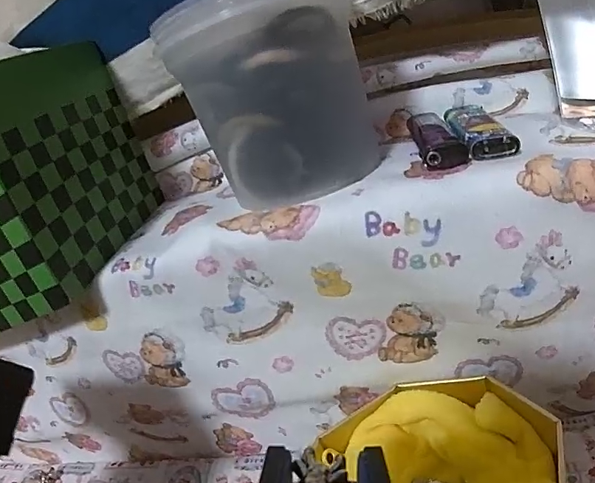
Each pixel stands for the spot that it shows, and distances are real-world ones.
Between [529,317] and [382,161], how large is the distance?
0.10 metres

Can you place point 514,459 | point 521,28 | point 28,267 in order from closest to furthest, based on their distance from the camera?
point 514,459, point 28,267, point 521,28

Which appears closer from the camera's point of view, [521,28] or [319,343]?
[319,343]

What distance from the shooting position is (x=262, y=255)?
7.69 inches

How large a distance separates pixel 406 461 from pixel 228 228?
0.449 feet

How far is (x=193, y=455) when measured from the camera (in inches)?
10.70

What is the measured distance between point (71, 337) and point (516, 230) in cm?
23.5

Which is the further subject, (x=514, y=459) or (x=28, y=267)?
(x=28, y=267)

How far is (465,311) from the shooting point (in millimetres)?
183

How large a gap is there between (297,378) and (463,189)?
0.409ft

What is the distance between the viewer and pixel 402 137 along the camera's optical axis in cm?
25.5

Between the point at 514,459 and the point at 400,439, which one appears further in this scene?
the point at 400,439

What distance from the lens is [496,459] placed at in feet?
0.55

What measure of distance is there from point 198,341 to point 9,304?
0.355 feet

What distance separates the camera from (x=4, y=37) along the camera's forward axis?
0.25m

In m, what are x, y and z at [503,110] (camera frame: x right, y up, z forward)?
(0.117, 0.082, 0.240)

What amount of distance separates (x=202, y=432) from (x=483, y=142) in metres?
0.23

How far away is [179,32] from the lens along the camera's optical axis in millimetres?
173

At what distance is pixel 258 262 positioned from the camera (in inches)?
7.80

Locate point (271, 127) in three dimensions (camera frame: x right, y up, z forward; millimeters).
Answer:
(-12, 50, 193)

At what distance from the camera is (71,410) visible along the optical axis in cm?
26.4

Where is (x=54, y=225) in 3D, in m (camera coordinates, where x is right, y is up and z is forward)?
(-0.120, 0.014, 0.203)

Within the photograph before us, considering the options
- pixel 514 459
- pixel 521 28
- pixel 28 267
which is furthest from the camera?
pixel 521 28
